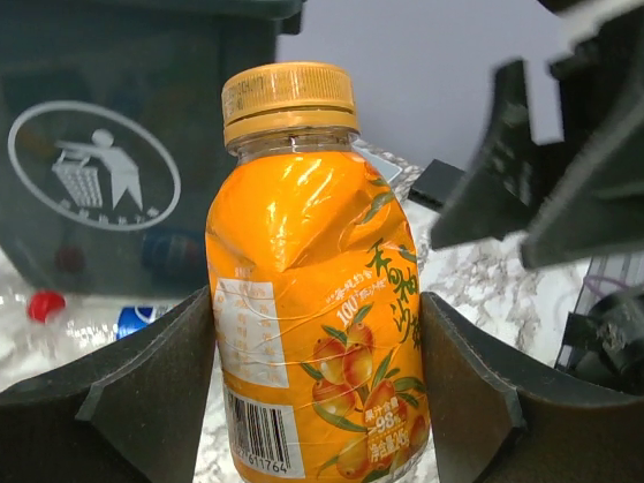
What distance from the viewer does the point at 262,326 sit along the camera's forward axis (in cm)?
11.4

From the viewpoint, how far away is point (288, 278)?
0.11 meters

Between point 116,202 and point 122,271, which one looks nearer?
point 116,202

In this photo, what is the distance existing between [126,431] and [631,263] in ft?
2.46

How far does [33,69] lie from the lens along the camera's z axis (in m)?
0.31

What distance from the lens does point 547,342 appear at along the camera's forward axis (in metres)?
0.53

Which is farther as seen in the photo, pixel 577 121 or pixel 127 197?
pixel 127 197

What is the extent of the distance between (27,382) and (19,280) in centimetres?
48.2

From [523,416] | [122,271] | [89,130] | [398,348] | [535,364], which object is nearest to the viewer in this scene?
[523,416]

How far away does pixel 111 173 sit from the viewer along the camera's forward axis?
0.38 meters

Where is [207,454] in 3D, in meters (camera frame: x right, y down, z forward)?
(-0.103, 0.194, 0.410)

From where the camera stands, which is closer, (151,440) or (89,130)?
(151,440)

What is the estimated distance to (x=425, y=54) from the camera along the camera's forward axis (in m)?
0.70

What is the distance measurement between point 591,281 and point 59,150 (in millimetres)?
647

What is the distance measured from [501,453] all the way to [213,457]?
1.296ft

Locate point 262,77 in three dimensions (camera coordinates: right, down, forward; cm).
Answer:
(-1.6, -4.4, 12.1)

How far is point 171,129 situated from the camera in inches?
13.71

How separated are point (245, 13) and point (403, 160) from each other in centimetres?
54.0

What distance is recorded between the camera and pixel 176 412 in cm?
10.8

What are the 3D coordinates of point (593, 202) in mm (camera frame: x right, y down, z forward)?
(103, -15, 166)

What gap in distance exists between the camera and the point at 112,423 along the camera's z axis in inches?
3.09

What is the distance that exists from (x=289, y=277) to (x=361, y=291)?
0.02m

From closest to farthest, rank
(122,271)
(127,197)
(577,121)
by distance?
(577,121) < (127,197) < (122,271)
